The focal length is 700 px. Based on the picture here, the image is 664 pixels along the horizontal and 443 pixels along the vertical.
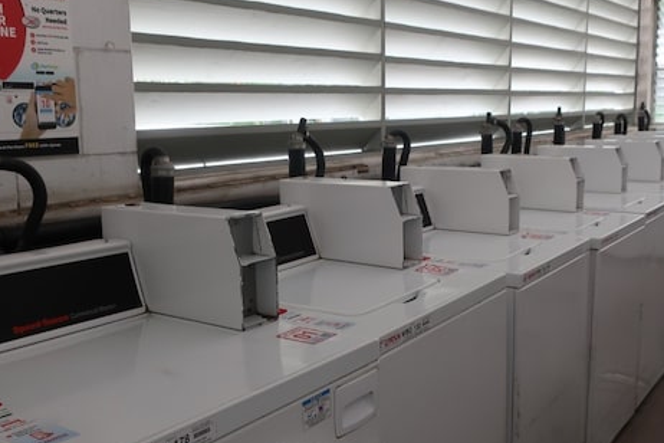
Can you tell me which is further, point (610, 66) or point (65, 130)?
point (610, 66)

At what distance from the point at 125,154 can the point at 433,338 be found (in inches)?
41.7

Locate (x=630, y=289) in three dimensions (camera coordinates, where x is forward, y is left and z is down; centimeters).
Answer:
(287, -124, 28)

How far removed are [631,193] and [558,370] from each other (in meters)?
1.68

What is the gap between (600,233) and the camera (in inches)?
101

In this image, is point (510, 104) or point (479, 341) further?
point (510, 104)

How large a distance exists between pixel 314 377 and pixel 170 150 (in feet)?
4.19

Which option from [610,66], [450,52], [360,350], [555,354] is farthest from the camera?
[610,66]

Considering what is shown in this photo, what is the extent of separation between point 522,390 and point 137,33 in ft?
5.18

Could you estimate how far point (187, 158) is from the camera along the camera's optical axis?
7.94 feet

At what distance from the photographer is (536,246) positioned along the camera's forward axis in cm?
237

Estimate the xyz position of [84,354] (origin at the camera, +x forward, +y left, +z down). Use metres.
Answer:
(1.44, 0.50, 0.27)

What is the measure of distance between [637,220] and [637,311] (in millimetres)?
420

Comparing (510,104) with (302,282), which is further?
(510,104)

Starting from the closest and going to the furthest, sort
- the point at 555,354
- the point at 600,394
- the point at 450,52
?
the point at 555,354
the point at 600,394
the point at 450,52

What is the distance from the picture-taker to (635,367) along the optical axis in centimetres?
307

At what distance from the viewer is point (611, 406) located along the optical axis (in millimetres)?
2837

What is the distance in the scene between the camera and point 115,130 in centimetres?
205

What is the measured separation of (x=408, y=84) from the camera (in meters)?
3.42

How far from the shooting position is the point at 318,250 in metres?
2.27

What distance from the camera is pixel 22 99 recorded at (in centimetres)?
182

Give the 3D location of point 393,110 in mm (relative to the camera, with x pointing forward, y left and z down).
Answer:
(3336, -292, -531)

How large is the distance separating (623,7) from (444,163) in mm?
3723
